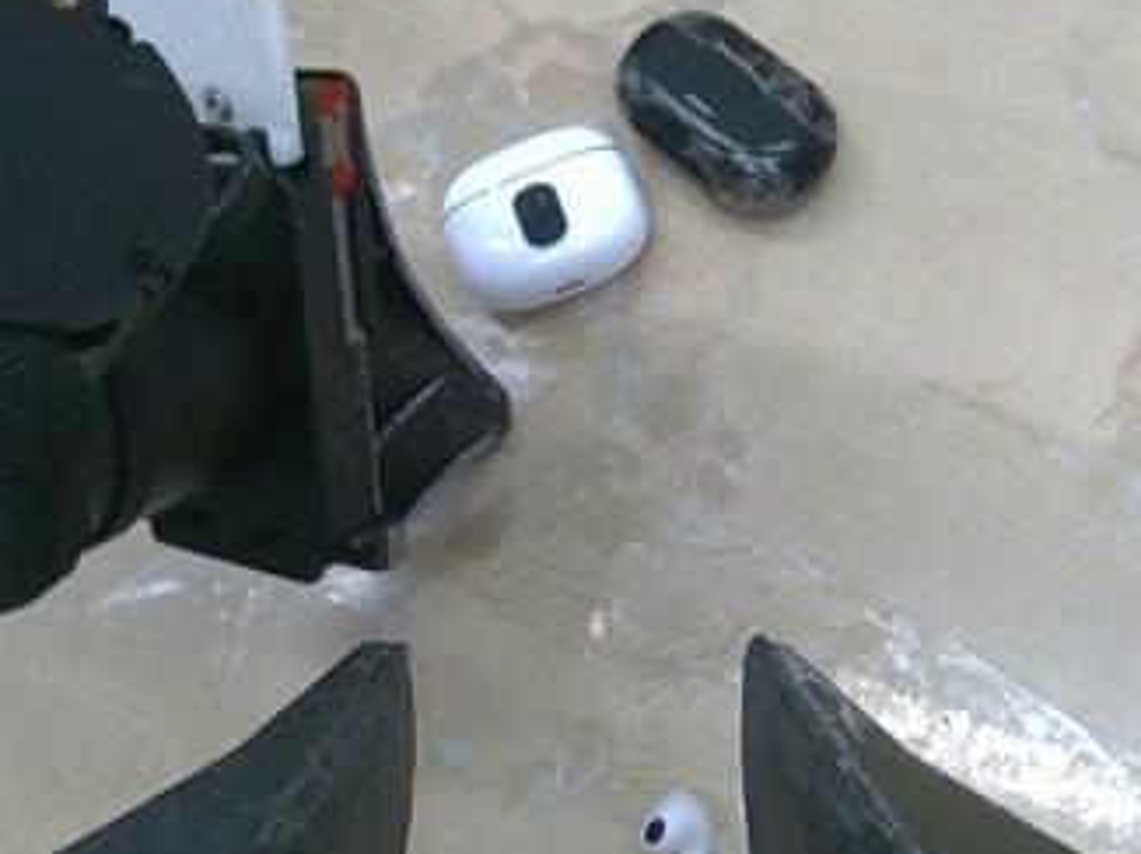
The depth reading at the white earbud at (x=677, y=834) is 31.6 cm.
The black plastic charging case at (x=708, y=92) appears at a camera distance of 36.0 cm.
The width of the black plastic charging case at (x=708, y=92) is 3.7 cm.
